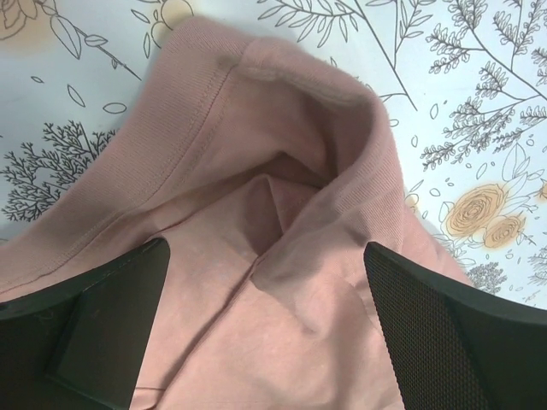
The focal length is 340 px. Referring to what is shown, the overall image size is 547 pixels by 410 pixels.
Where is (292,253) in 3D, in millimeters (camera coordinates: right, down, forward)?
(12, 21, 155)

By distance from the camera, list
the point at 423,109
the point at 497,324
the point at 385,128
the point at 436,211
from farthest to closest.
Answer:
the point at 436,211
the point at 423,109
the point at 385,128
the point at 497,324

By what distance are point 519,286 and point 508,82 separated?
199 millimetres

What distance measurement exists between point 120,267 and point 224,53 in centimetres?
7.6

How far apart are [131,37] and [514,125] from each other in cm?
18.0

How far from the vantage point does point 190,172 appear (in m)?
0.127

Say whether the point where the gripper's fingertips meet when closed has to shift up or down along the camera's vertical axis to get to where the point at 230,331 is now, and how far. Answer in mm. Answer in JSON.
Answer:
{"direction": "down", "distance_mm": 54}

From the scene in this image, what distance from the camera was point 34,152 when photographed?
0.117m

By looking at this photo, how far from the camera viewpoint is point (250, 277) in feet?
0.564

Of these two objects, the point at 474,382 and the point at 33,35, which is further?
the point at 33,35

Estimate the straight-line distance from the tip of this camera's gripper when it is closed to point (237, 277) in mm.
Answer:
32

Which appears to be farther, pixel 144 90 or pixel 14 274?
pixel 14 274

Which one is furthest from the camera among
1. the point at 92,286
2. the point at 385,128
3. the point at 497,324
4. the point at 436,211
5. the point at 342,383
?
the point at 342,383

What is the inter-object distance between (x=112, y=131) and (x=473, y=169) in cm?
17.7

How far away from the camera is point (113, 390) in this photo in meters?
0.100

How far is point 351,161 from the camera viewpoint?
130 mm

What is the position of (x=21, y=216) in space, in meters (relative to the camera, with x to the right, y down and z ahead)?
(-0.096, 0.003, 0.130)

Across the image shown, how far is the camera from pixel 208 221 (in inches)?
5.84

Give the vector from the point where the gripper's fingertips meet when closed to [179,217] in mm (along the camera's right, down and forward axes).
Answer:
(-36, -14, -5)

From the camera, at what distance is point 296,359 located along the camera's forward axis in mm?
219

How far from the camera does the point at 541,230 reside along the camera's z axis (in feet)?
0.759

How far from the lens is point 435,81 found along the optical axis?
141 millimetres

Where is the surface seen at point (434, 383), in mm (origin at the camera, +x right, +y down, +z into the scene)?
(45, 47, 88)

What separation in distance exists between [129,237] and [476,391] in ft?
0.416

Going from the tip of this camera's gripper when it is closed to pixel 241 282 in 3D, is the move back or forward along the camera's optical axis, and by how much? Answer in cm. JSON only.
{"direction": "forward", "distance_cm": 2.6}

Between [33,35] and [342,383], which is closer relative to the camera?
[33,35]

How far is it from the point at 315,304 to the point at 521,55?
152 millimetres
